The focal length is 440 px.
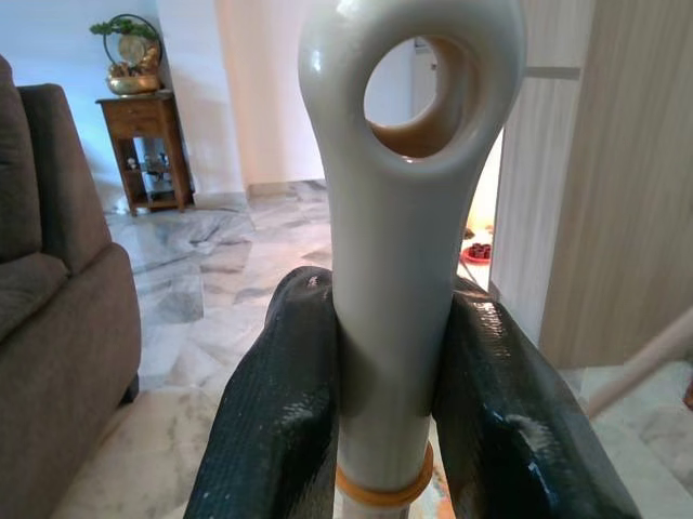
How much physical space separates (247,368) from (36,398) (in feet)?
2.99

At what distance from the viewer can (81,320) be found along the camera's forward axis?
85.7cm

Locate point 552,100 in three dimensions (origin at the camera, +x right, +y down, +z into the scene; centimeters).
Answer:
(46.4, -36.4, 100.3)

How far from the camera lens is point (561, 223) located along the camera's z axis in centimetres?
99.0

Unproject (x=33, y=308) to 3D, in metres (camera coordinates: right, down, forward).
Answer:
(-0.559, 0.089, 0.770)

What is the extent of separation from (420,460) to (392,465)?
1.2 centimetres

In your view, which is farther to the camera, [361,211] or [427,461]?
[427,461]

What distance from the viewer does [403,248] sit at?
6.5cm

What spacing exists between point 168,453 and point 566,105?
46.26 inches

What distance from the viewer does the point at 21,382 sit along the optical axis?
750 mm

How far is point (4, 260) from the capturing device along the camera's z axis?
79.0cm

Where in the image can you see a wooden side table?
[140,146]

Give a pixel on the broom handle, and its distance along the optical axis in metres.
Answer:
(395,269), 0.066 metres

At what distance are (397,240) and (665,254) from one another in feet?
3.99

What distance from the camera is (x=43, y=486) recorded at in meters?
0.78

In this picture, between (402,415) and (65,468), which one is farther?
(65,468)

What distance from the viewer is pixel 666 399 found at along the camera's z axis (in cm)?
106.4

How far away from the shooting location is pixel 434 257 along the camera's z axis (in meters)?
0.07

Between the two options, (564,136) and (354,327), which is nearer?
(354,327)
